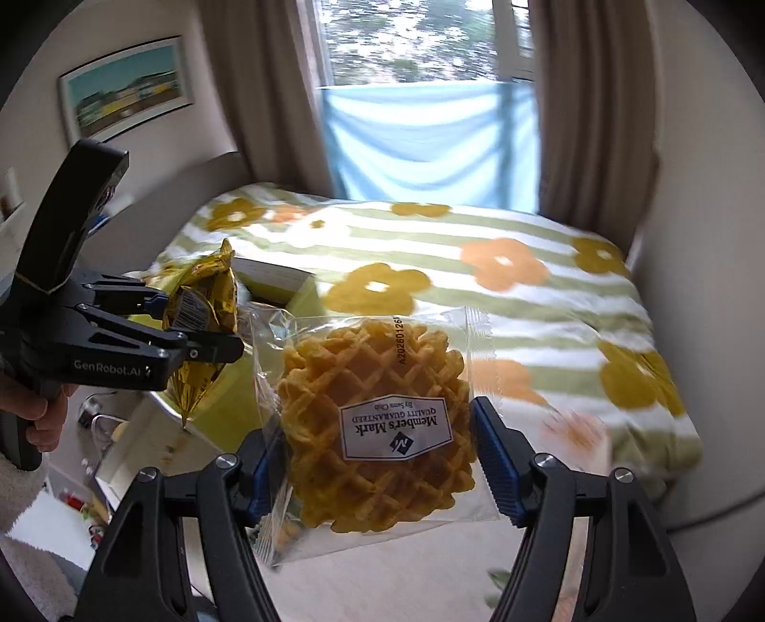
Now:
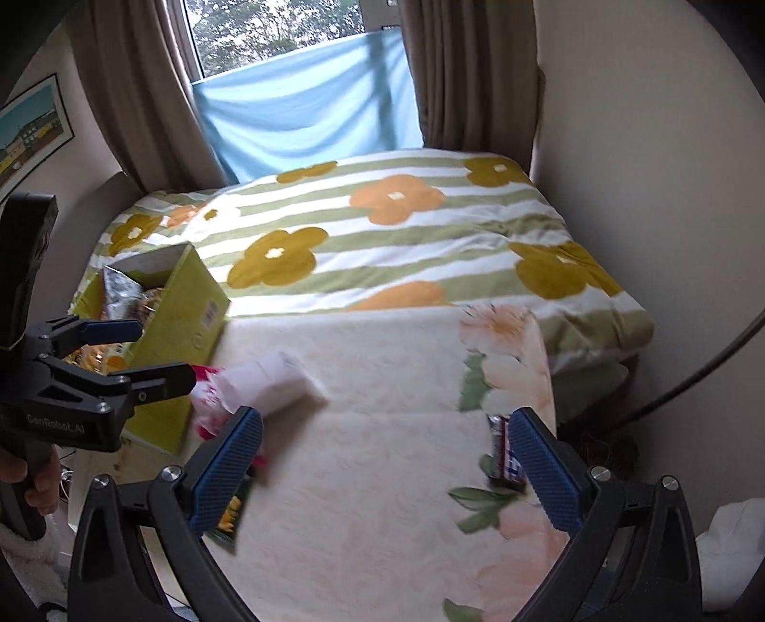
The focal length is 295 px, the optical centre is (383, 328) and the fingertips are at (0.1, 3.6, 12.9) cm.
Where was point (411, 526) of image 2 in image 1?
[448, 591]
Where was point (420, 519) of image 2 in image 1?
[458, 588]
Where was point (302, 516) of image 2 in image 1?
[355, 558]
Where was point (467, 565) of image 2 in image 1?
out of view
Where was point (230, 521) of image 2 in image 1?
[282, 542]
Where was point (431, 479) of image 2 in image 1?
[479, 557]
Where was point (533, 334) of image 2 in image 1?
[603, 450]
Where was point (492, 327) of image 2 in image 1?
[569, 435]
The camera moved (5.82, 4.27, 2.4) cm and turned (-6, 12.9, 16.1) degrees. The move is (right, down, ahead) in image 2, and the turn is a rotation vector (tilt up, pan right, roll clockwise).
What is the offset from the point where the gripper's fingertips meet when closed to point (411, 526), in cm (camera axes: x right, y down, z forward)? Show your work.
Match in image 1: (448, 591)
Lens distortion: too large to triangulate
Depth ≈ 22.0 cm
Right of the camera ≈ 2.5 cm
Down from the camera ≈ 17.7 cm
Offset = (right, down, depth) - fingertips = (2.5, 17.7, 22.0) - (0.1, 3.6, 12.9) = (2.4, 14.1, 9.1) cm
Would the fingertips close on that exact spot? no
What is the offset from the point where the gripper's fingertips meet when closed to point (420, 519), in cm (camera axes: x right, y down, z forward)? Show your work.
Match in image 1: (458, 588)
Lens distortion: too large to triangulate
Depth ≈ 22.3 cm
Right of the camera ≈ 3.3 cm
Down from the camera ≈ 17.1 cm
Offset = (right, down, depth) - fingertips = (3.3, 17.1, 22.3) - (0.1, 3.6, 12.9) = (3.2, 13.5, 9.4) cm
Would the fingertips close on that exact spot? no
